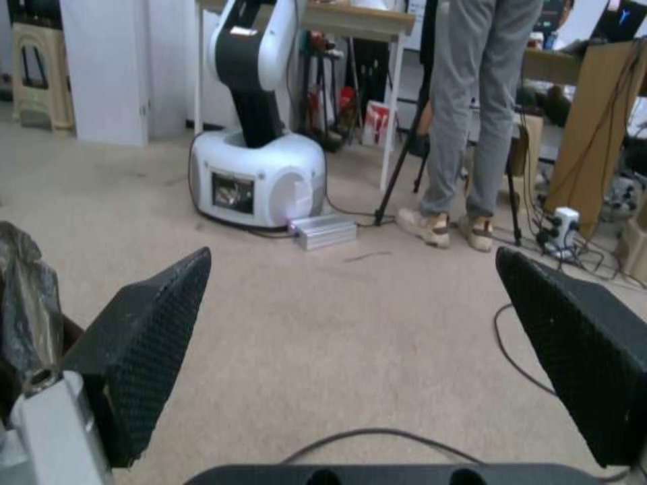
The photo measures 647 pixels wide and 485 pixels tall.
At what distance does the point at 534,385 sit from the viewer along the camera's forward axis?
77.0cm

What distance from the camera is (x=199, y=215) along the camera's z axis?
123.4cm

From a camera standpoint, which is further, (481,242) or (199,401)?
(481,242)

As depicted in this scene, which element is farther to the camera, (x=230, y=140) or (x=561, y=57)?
(x=561, y=57)

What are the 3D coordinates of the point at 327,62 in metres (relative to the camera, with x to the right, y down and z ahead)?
(0.026, -0.994, 2.393)

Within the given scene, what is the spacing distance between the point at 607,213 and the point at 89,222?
2771 millimetres

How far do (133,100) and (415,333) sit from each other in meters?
1.770

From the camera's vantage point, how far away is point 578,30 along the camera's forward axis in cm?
231.3

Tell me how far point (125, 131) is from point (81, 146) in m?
0.219

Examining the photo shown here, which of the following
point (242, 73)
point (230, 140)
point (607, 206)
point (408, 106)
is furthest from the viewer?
point (408, 106)

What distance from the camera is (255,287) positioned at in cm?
92.5

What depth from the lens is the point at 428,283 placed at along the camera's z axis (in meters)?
1.086

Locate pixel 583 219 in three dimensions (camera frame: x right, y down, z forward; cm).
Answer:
(137.7, -9.6, 172.5)

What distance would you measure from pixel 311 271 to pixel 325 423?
1.534 feet

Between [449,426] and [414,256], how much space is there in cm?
62.4

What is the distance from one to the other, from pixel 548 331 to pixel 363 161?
7.006 ft

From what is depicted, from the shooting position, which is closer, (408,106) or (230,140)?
(230,140)

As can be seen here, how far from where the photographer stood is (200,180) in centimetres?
114.3

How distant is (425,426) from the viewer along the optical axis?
647mm

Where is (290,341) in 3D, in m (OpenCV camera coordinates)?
(-0.080, 0.176, 0.784)

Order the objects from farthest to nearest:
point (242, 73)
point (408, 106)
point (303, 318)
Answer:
point (408, 106)
point (242, 73)
point (303, 318)

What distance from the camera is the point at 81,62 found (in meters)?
1.764

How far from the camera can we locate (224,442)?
562 mm
